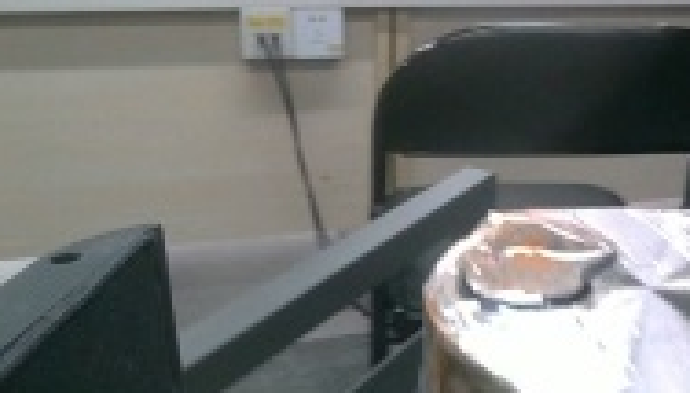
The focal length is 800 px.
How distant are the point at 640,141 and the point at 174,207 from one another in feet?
2.96

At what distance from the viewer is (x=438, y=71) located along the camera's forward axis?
878 mm

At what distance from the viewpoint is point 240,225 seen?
1.57 m

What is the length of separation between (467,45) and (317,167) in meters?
0.73

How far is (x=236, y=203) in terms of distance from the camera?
1.55 meters

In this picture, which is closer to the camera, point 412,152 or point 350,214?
point 412,152

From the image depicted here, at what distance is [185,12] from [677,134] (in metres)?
0.86

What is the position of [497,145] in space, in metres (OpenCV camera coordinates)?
(0.188, -0.063, 0.961)

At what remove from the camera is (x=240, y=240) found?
158.5 centimetres

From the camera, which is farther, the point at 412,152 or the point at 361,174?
the point at 361,174

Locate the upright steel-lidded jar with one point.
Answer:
[644, 391]

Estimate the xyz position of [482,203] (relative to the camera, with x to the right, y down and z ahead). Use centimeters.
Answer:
(4.9, 0.3, 27.9)

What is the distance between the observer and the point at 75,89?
1440mm

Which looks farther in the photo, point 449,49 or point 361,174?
point 361,174

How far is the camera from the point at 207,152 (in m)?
1.51

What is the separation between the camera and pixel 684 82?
87.9 cm

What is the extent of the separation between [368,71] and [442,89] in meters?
0.60

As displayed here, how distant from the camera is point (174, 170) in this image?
1.51m
